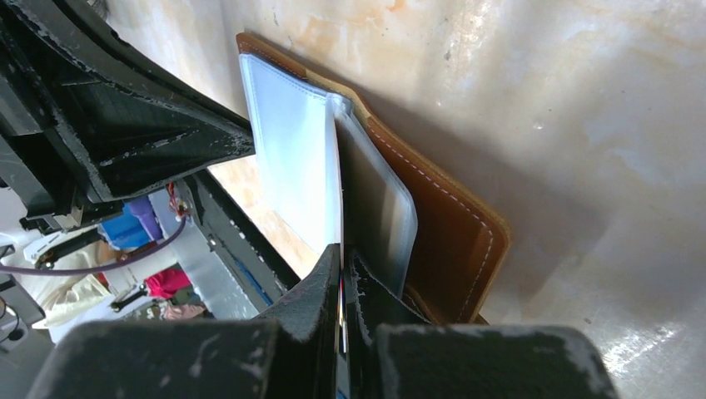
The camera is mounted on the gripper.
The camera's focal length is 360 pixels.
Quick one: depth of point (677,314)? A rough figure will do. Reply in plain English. The depth is 3in.
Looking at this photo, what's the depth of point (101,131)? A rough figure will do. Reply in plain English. 7in from the camera.
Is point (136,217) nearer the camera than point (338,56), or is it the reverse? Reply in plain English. It's point (338,56).
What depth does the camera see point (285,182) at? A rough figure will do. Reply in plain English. Around 8in.
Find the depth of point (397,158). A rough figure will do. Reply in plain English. That's 5in.
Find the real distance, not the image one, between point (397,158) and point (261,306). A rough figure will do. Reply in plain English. They're about 12in apart.
